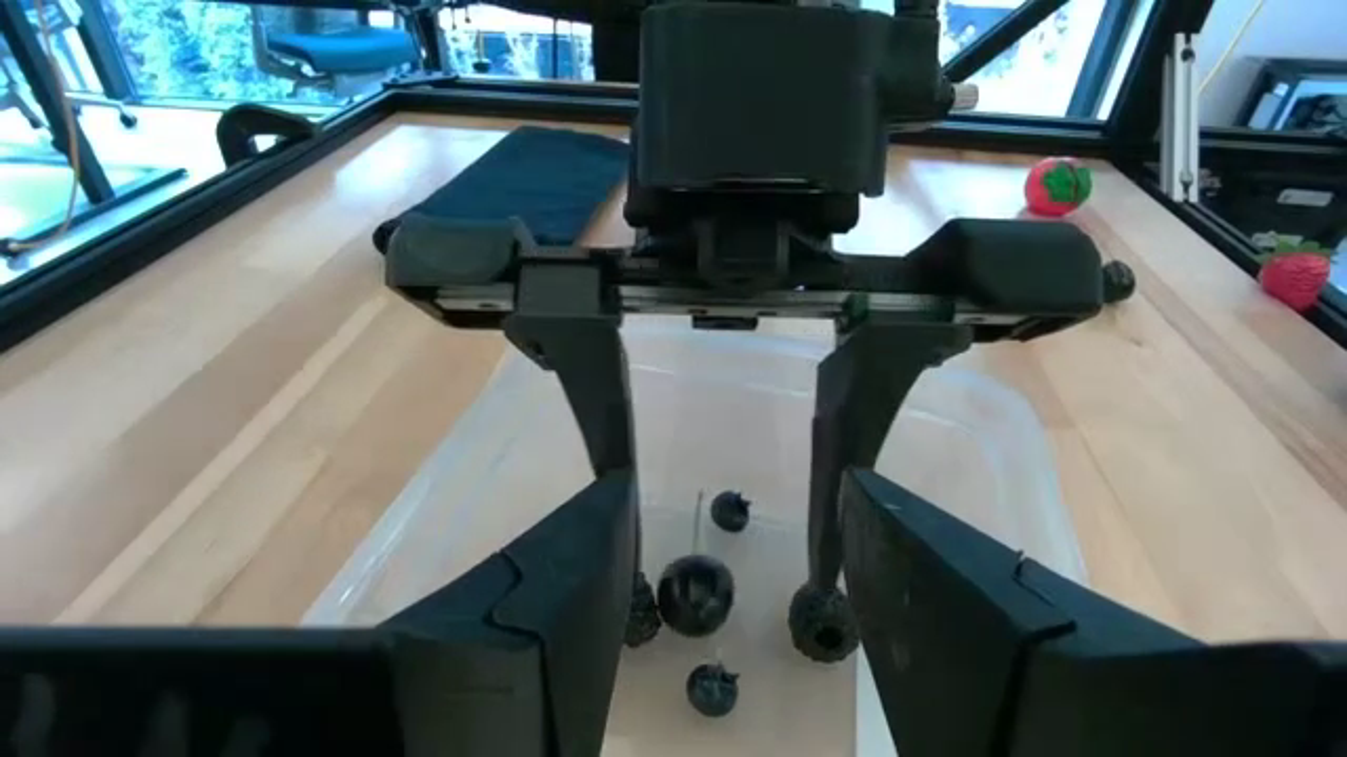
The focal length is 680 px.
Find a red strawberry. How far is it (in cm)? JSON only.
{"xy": [1293, 276], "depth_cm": 43.9}
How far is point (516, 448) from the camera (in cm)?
29.4
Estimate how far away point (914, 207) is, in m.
0.545
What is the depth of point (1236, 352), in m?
0.392
